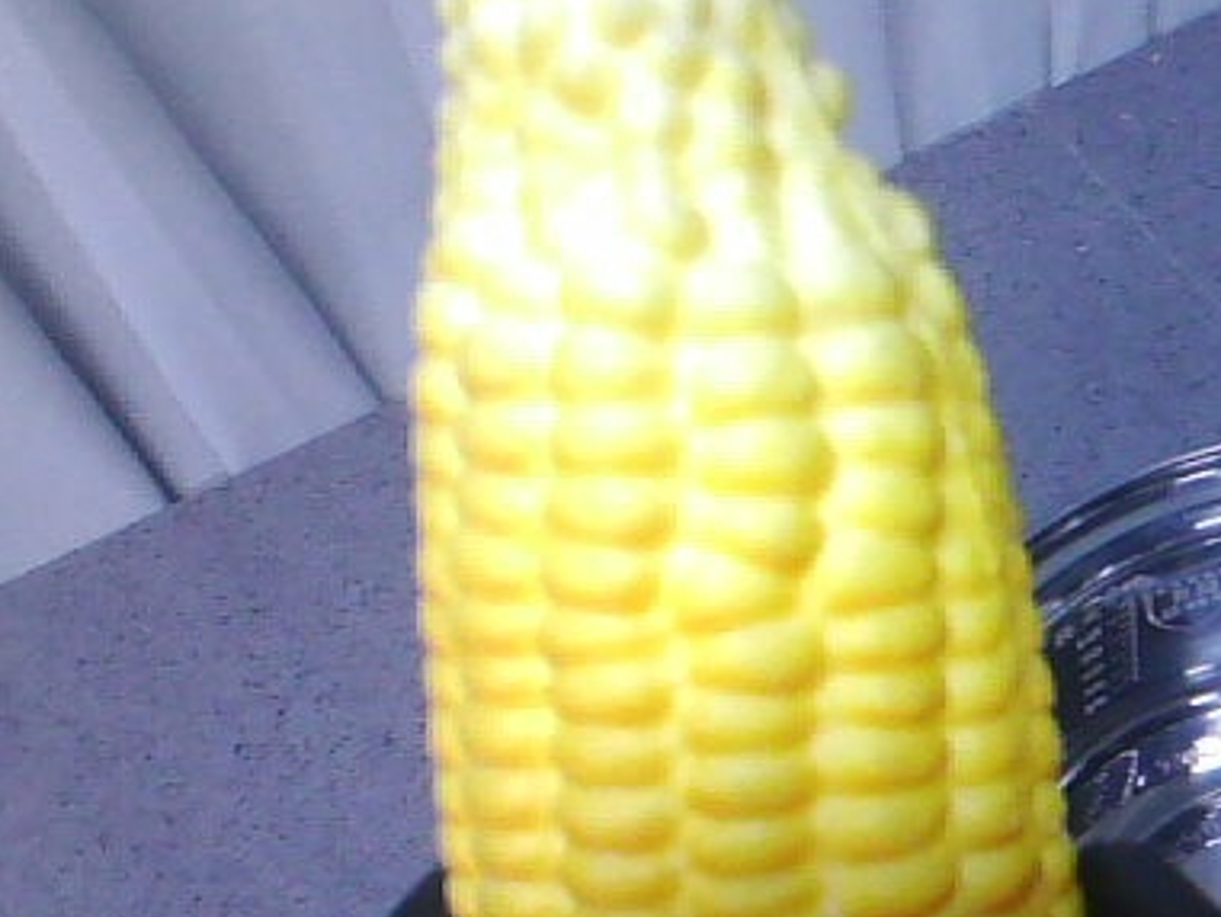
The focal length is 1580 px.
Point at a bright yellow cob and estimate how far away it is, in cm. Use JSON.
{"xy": [748, 745], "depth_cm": 8.9}
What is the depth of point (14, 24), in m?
0.48
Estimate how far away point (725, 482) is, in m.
0.09
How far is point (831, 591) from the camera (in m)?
0.09
